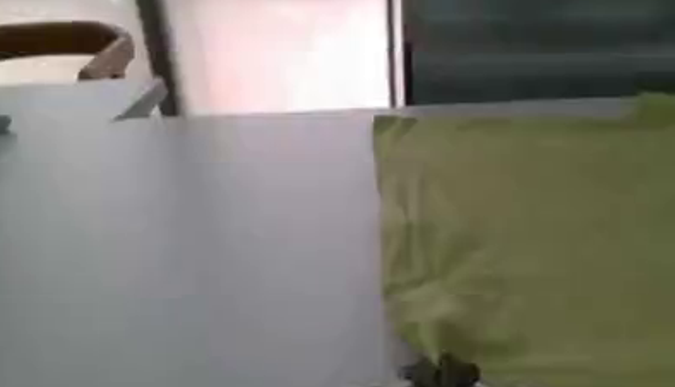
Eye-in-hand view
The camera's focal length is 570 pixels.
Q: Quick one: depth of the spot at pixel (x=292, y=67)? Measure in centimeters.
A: I'd say 176.0 centimeters.
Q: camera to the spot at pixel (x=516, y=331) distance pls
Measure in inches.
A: I'd estimate 10.5 inches.
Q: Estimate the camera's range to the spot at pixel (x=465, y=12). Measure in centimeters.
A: Roughly 145.8 centimeters from the viewpoint.
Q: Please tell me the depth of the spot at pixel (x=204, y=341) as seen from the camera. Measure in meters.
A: Its depth is about 0.285 meters.
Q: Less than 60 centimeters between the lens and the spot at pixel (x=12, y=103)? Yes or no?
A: No
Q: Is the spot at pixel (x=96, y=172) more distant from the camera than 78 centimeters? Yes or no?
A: No
